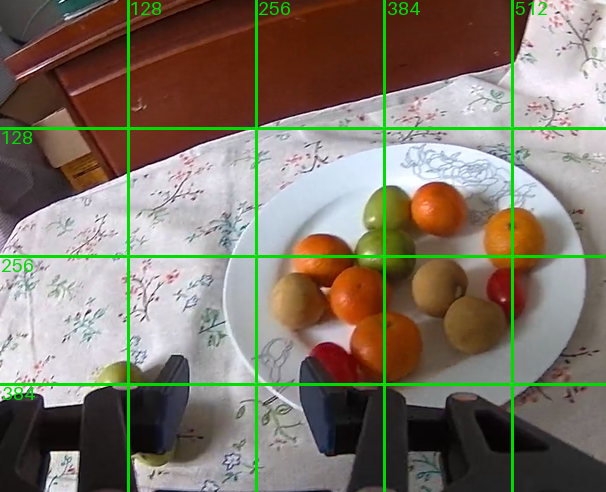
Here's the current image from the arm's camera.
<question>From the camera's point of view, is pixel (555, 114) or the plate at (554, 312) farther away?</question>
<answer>Pixel (555, 114).</answer>
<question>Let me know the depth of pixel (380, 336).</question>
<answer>19.4 cm.</answer>
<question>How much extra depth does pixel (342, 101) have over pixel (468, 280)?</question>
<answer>16.6 cm.</answer>
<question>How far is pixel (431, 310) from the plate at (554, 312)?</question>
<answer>6.3 cm.</answer>
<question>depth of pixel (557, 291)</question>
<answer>20.3 cm.</answer>
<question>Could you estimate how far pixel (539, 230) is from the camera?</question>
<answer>21.1 cm.</answer>
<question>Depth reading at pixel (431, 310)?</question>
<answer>21.1 cm.</answer>
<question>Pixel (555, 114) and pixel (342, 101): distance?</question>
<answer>18.2 cm.</answer>
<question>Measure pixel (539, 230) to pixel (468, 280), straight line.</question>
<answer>4.7 cm.</answer>
